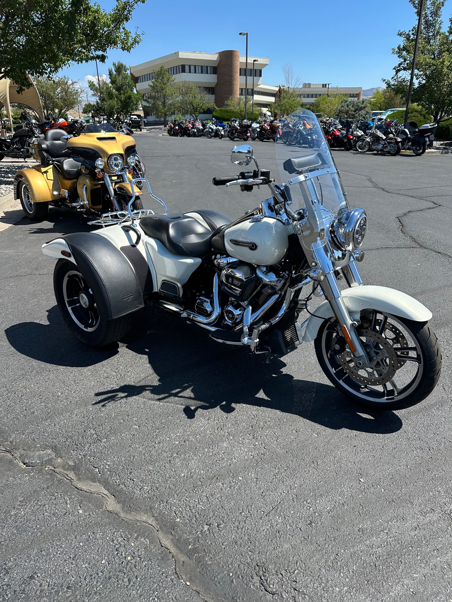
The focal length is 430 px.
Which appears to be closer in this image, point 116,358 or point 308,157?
point 308,157

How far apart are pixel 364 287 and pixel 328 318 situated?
1.05 ft

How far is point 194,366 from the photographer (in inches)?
142

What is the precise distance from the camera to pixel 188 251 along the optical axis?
3.66m

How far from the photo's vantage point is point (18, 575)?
1.98 m

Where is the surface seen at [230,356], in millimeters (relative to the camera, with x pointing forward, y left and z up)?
(3781, -36, -482)

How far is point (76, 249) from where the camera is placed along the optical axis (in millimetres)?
3617

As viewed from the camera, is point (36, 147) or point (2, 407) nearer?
point (2, 407)

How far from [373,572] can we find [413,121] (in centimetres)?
2285

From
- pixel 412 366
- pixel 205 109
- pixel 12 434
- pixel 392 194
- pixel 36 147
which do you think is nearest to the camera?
pixel 12 434

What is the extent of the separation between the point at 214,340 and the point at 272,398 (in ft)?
3.25

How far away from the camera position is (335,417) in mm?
3037

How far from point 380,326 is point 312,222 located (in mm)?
851

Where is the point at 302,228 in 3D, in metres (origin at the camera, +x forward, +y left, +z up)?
(2.85, -0.50, 0.48)

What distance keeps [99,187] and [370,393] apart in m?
6.08

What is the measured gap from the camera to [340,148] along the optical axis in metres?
24.5

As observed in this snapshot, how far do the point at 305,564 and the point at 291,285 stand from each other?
1.71 m

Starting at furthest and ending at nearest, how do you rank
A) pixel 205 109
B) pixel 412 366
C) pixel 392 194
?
pixel 205 109 → pixel 392 194 → pixel 412 366

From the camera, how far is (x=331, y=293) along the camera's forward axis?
9.36 ft

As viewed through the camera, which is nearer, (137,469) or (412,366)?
(137,469)

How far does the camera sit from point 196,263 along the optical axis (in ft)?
11.9

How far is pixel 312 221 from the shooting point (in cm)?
281

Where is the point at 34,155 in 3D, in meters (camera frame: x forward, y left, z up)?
(8.70, 3.84, 2.92)
